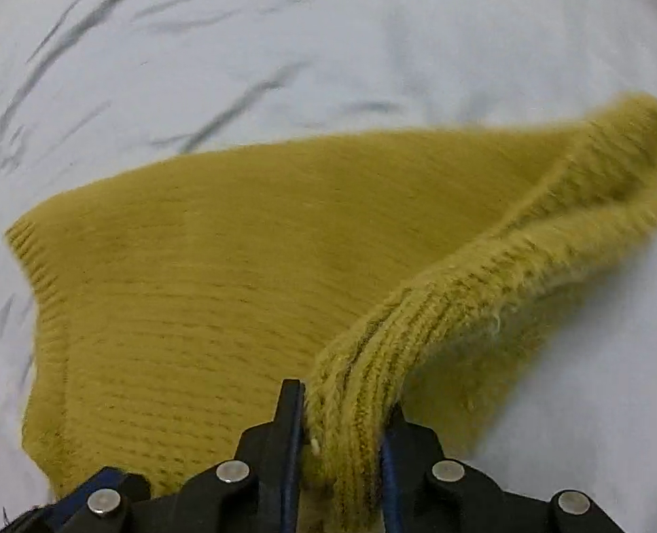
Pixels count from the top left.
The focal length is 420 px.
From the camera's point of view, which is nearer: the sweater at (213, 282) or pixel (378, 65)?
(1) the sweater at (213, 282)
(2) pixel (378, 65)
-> 1
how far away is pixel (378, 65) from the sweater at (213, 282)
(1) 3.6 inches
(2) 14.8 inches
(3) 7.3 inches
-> 3
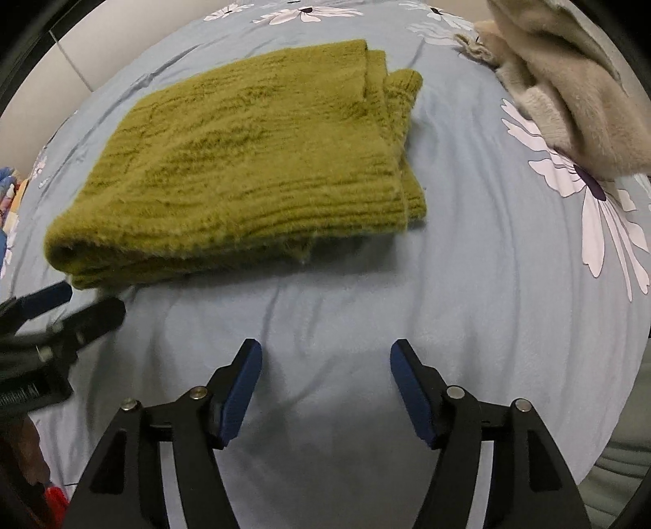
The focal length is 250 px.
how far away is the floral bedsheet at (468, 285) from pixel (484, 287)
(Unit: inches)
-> 0.5 inches
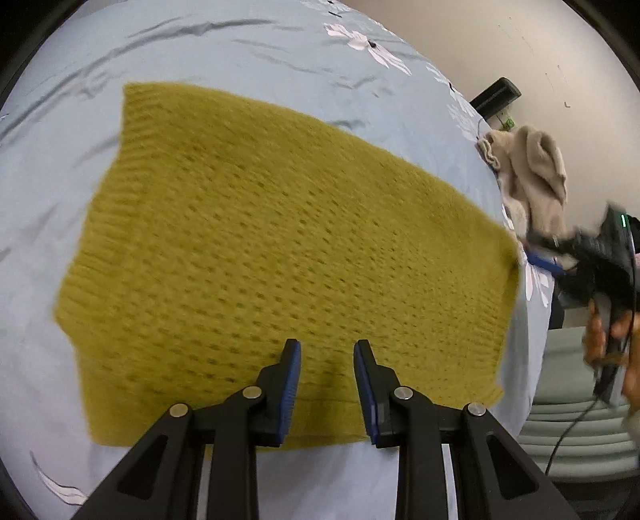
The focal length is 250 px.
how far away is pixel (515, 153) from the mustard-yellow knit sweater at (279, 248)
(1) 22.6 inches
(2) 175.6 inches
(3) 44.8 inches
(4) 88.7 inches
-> 1
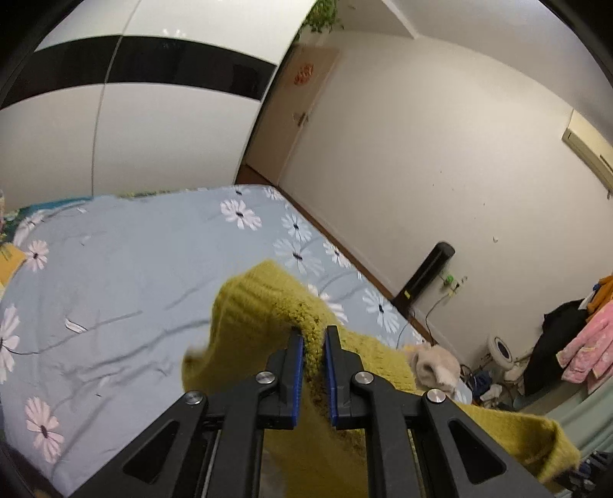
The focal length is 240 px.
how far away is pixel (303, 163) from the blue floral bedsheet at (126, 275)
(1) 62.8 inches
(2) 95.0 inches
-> 2
